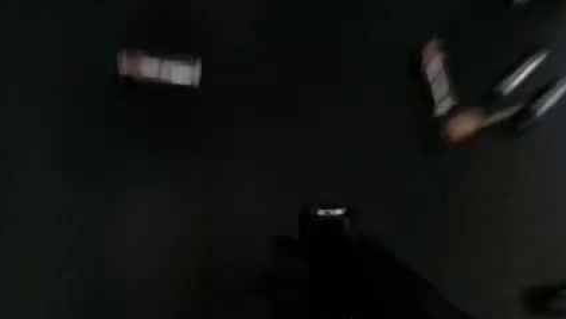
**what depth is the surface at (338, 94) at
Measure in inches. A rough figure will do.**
9

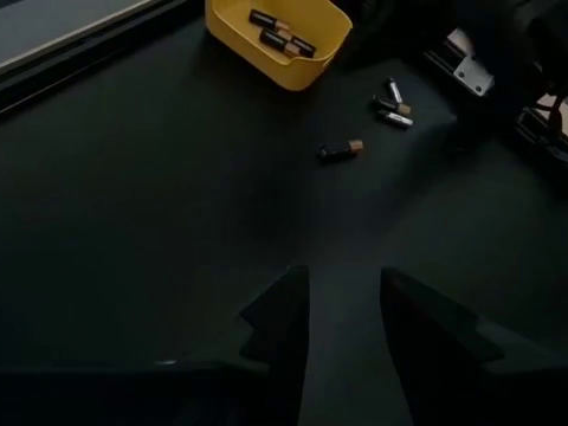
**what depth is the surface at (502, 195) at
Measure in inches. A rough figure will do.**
18

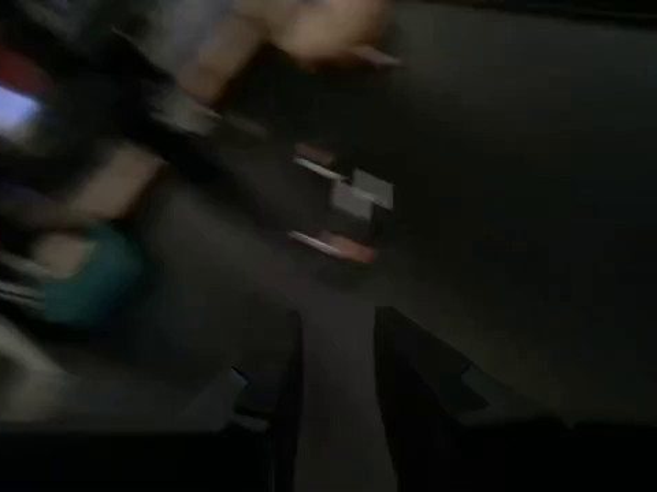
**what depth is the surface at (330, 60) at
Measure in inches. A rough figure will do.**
23

